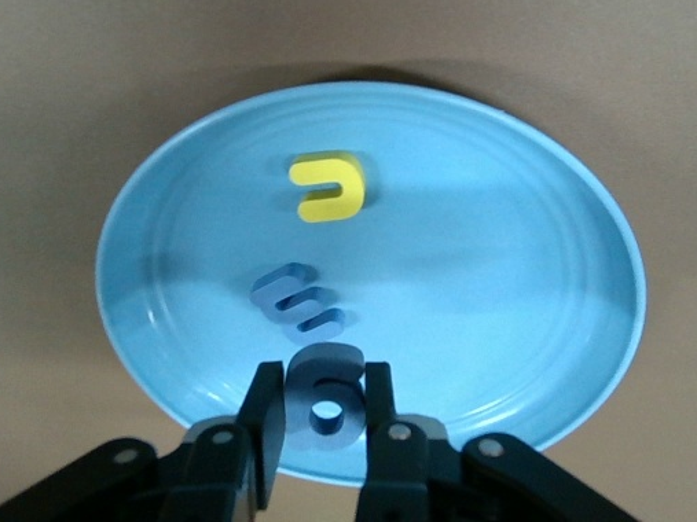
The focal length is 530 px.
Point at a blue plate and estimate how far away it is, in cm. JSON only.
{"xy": [483, 274], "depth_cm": 20.3}
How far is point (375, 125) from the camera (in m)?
0.171
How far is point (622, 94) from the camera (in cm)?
16.6
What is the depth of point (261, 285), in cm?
21.0
